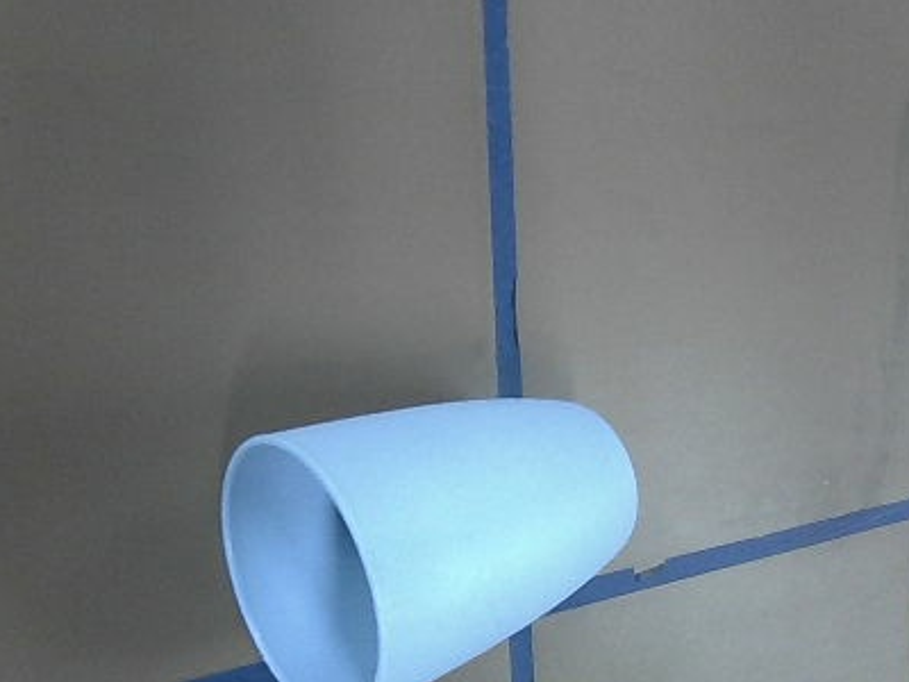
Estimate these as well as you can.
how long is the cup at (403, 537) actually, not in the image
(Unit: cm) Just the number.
12.2

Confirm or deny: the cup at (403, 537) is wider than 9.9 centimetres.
No.

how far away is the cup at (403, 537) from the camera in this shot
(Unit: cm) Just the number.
26.4

